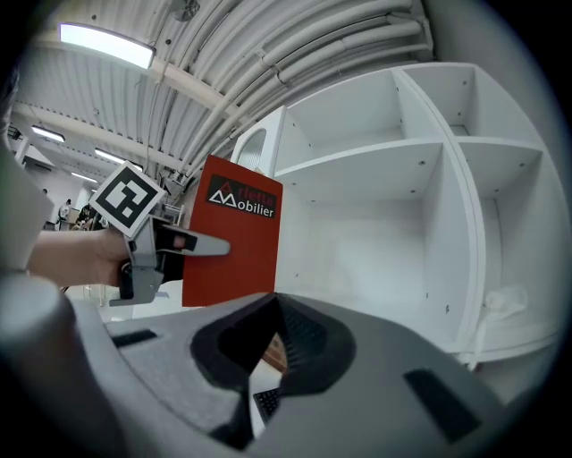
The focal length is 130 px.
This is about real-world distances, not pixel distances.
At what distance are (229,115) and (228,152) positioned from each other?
532mm

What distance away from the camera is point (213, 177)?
21.0 centimetres

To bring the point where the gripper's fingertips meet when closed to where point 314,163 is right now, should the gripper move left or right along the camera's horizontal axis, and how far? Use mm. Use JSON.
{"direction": "right", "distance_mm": 78}

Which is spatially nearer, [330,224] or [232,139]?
[330,224]

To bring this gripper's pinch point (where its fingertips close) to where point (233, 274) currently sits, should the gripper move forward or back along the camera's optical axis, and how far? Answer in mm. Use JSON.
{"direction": "forward", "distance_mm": 108}

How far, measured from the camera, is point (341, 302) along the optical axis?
1.241 ft

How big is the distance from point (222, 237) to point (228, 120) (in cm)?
141.6

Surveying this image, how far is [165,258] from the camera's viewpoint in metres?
0.155

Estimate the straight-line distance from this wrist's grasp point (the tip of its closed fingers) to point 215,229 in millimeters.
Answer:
151

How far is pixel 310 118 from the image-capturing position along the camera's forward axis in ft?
1.430

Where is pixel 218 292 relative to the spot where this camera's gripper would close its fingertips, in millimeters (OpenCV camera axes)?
(-98, 52, 88)

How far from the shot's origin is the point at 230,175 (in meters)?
0.228

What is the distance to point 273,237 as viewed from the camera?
0.899 ft

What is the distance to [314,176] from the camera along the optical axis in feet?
1.084

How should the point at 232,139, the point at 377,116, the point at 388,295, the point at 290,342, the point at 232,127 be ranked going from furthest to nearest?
1. the point at 232,139
2. the point at 232,127
3. the point at 377,116
4. the point at 388,295
5. the point at 290,342

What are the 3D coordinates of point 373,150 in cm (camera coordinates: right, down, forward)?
(16.8, -14.5, 20.5)

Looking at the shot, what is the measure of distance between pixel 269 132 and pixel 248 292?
0.478 metres

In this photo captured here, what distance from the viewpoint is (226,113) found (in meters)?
1.084

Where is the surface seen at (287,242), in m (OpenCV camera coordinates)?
(0.013, 0.045, 0.404)

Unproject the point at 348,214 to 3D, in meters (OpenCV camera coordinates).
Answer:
(0.223, -0.047, 0.435)

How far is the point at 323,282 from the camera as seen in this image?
434 millimetres

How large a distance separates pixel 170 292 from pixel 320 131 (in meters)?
1.802

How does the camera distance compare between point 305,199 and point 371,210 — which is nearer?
point 371,210

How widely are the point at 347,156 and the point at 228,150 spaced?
181.1 centimetres

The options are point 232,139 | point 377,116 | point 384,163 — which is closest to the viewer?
point 384,163

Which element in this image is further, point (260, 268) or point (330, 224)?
point (330, 224)

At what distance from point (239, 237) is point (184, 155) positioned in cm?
298.6
